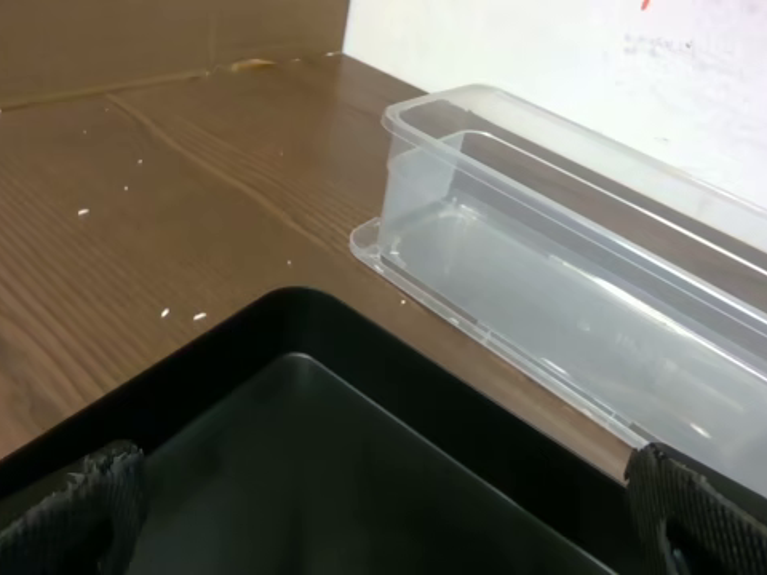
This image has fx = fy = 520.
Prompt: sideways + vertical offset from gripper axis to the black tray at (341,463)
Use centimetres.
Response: left: 2.1, down: 10.6

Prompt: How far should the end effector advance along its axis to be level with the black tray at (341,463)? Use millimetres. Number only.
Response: 108

